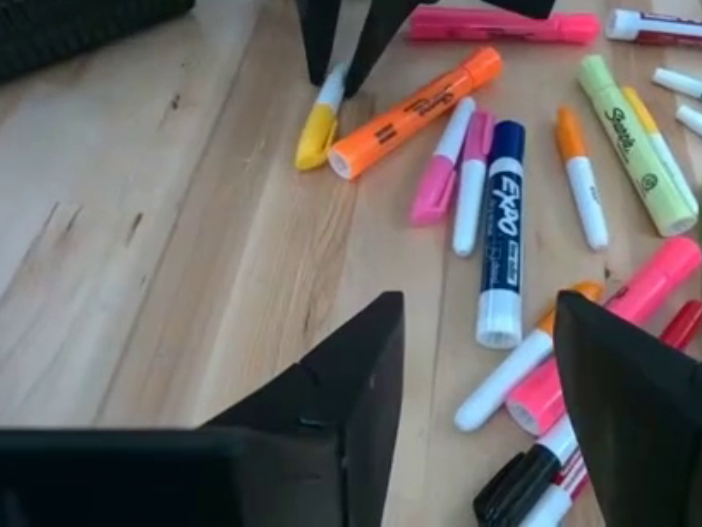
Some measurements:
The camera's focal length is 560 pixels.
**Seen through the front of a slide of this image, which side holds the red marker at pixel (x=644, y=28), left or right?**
Right

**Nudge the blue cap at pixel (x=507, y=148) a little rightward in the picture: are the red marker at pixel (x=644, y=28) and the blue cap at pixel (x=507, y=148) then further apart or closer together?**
Closer together

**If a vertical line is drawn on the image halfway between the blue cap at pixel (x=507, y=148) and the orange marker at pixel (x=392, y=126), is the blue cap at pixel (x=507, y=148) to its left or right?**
Right

